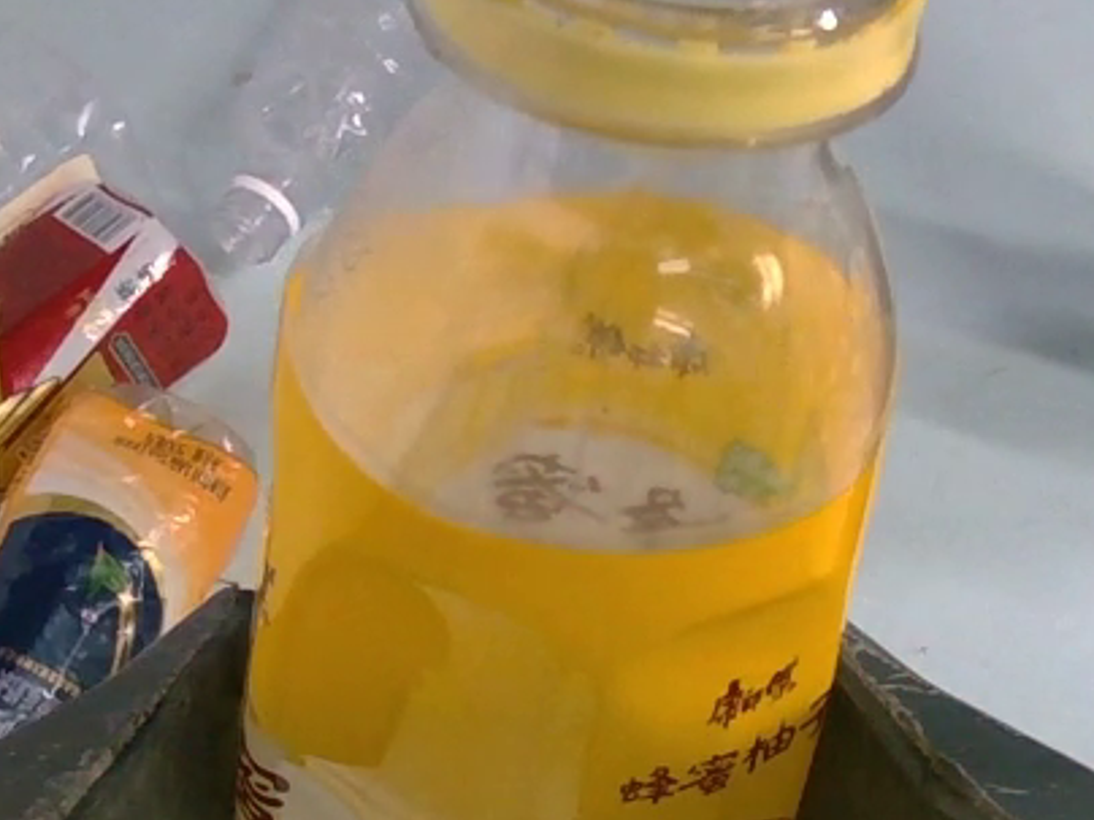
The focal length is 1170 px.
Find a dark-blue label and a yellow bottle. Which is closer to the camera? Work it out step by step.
Dark-blue label: at (63, 610), depth ~ 33.2 cm
Yellow bottle: at (591, 353), depth ~ 9.0 cm
Comparison: 9.0 < 33.2
Answer: yellow bottle
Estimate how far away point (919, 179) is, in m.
0.48
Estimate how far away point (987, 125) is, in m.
0.50
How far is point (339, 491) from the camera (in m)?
0.10
